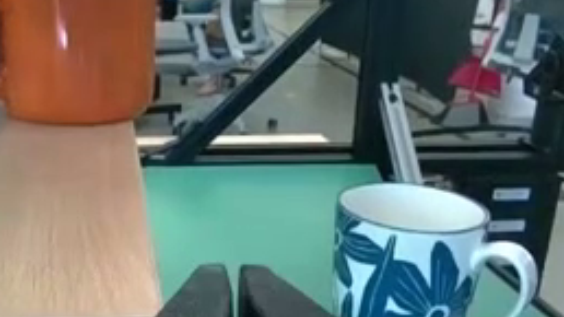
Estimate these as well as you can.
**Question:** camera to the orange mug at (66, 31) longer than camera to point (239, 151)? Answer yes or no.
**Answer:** no

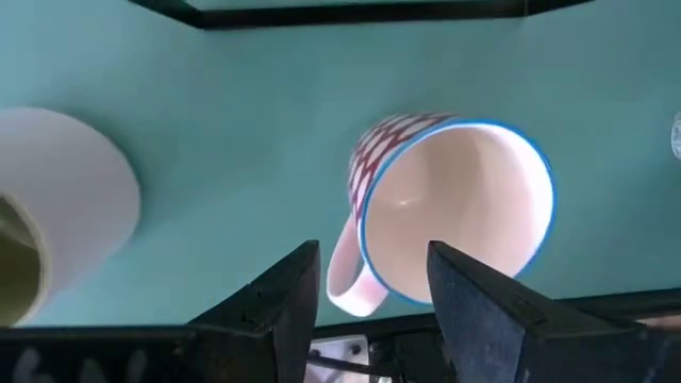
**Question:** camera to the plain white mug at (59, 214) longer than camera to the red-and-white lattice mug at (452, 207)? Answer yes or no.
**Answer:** no

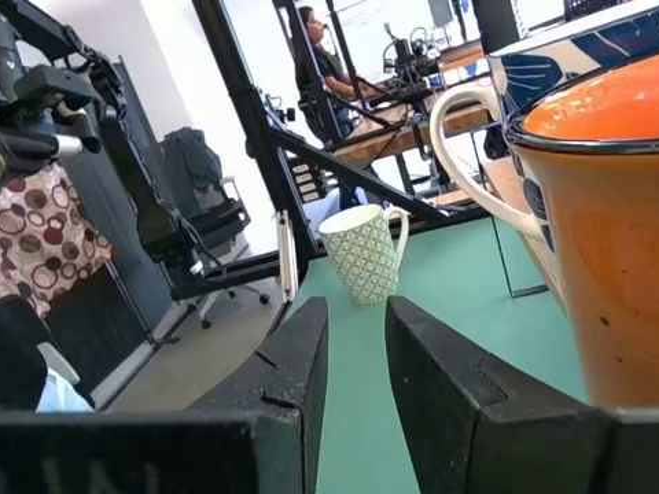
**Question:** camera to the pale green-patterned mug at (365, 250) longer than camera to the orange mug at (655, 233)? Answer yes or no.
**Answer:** yes

